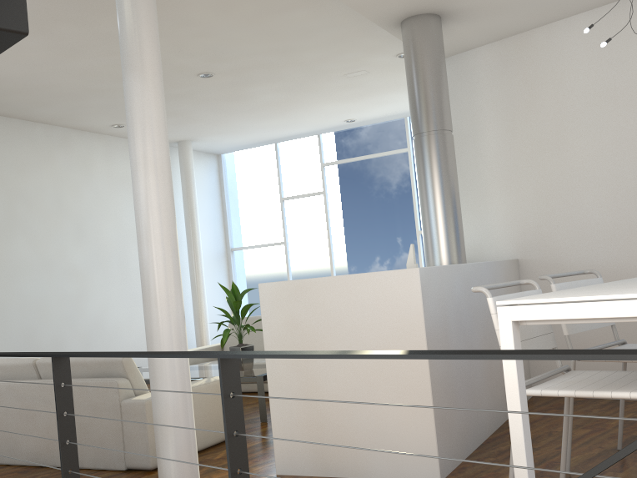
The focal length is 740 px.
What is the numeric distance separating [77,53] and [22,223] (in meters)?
1.93

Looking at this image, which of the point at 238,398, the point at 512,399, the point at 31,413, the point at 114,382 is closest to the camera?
the point at 238,398

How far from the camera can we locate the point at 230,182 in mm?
8648

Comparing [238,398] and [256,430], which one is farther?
[256,430]

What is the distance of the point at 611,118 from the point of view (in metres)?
4.18

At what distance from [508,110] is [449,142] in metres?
0.81

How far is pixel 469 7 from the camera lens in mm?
4000

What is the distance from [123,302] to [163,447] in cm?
455

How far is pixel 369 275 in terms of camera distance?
119 inches

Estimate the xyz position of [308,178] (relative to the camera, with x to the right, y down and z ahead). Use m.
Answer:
(-0.11, -0.66, 8.18)

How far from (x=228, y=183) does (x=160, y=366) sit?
6160 millimetres

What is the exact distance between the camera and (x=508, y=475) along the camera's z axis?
9.47ft

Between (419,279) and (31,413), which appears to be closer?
(419,279)

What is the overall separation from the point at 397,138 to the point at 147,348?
545cm

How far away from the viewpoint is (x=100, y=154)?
6925 millimetres

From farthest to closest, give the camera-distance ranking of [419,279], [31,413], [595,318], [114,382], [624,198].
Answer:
[624,198], [31,413], [114,382], [419,279], [595,318]

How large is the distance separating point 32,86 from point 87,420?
8.88 ft

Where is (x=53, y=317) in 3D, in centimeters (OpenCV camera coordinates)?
(-224, 66, 619)

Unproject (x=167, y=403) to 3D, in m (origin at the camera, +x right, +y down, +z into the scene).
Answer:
(-0.54, 0.59, 2.61)

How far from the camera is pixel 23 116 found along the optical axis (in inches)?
238

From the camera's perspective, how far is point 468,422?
3301 millimetres

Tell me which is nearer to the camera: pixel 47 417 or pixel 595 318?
pixel 595 318

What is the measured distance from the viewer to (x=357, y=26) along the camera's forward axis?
15.5 feet
